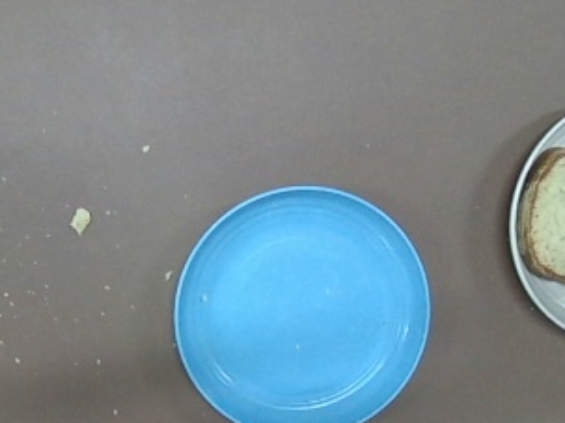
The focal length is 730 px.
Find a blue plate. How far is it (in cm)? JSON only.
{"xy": [304, 297], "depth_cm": 57.7}
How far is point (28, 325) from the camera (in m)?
0.58
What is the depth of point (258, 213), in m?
0.56
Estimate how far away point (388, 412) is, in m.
0.60
